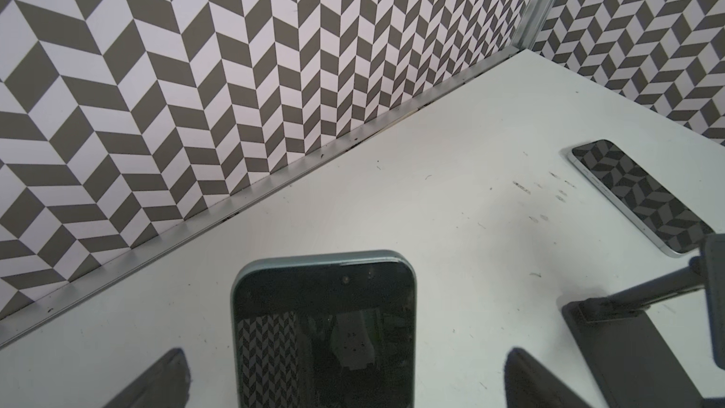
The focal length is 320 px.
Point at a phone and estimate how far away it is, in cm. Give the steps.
Pixel: (324, 344)
Opposite edges: (234, 345), (414, 345)
Size in the image = 414 − 234 = 180 px
Actual size ≈ 7.6 cm
Depth = focal length × actual size ÷ size in the image = 320 × 7.6 ÷ 180 = 13.5 cm
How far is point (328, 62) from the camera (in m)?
0.333
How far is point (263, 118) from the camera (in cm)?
31.5
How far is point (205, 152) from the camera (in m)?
0.292
